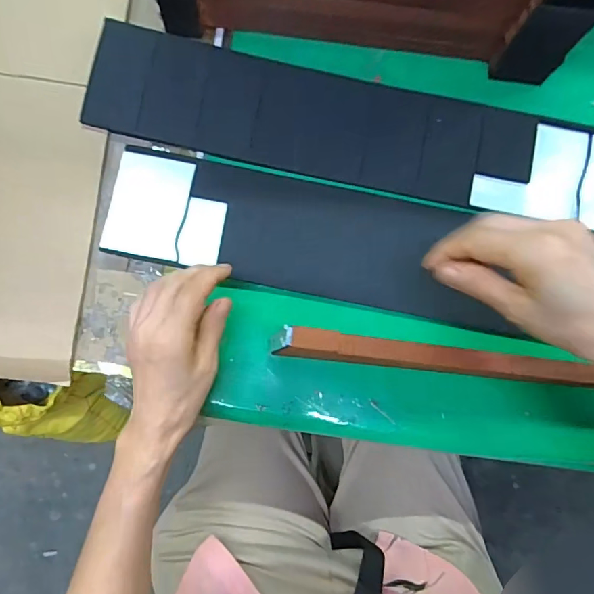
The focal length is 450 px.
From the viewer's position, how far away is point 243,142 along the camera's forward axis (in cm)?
40.5

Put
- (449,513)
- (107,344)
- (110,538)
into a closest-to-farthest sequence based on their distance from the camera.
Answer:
1. (110,538)
2. (107,344)
3. (449,513)

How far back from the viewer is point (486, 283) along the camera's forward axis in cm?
28.1

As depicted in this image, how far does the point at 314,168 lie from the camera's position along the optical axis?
1.330 feet

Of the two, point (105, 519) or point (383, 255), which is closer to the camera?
point (105, 519)

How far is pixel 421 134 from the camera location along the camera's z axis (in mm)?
421

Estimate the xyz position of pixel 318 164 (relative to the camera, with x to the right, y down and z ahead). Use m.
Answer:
(0.016, -0.113, 0.407)

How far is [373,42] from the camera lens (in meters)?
0.450

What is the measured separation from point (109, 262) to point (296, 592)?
34.3cm

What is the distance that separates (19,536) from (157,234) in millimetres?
945

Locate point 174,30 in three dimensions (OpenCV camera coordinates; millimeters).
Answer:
(-113, -237, 421)

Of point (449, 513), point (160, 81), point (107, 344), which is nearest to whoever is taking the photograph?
point (107, 344)

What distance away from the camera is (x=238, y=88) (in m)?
0.418

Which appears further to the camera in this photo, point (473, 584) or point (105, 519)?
point (473, 584)

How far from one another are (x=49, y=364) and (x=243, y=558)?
25.7 cm

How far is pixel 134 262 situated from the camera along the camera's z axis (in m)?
0.376

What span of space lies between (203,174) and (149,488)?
0.843ft

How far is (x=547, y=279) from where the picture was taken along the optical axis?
0.845 ft

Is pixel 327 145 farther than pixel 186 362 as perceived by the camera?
Yes

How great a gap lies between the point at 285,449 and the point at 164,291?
302 millimetres

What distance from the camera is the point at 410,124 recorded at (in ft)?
1.388

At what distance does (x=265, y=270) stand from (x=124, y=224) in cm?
12.5

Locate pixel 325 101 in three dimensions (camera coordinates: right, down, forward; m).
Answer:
(0.022, -0.171, 0.422)
